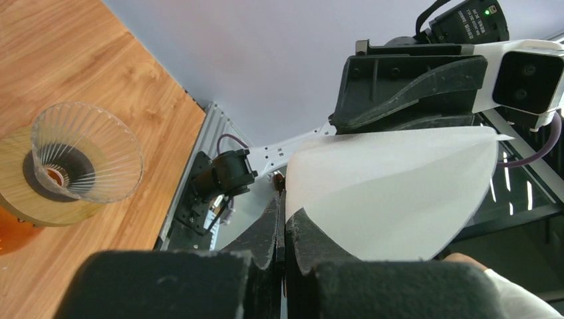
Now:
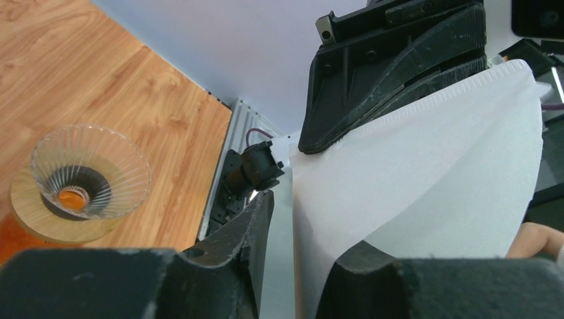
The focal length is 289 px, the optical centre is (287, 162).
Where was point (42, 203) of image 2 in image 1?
[24, 178]
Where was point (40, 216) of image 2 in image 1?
[21, 192]
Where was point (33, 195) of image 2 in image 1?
[15, 169]
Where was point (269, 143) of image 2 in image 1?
[246, 151]
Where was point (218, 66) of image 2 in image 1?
[199, 67]
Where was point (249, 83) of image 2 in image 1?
[227, 89]
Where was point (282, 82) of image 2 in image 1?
[259, 94]
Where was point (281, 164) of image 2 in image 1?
[255, 173]
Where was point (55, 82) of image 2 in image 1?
[29, 51]
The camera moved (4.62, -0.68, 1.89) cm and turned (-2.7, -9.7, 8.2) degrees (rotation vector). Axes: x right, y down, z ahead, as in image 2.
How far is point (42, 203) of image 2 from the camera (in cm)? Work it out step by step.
Match in image 1: (24, 178)
Lens distortion: small
With the camera's turn undone = (24, 178) rotated by (2.7, 9.7, -8.2) degrees = (106, 193)
Disparity in x = 106 - 42 = 64 px
Pixels from centre = 106 - 287 = -181 px
Depth = (focal length * move right - pixels from centre * move ahead) / disparity = (289 * 4.62 - (-181) * 1.89) / 64 = (1335.18 - (-342.09)) / 64 = 1677.27 / 64 = 26.2 cm
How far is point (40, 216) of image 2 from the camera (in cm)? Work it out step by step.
Match in image 1: (21, 192)
Lens distortion: small
With the camera's turn undone = (21, 192) rotated by (2.7, 9.7, -8.2) degrees = (106, 205)
Disparity in x = 106 - 40 = 66 px
Pixels from centre = 106 - 287 = -181 px
Depth = (focal length * move right - pixels from centre * move ahead) / disparity = (289 * 4.62 - (-181) * 1.89) / 66 = (1335.18 - (-342.09)) / 66 = 1677.27 / 66 = 25.4 cm
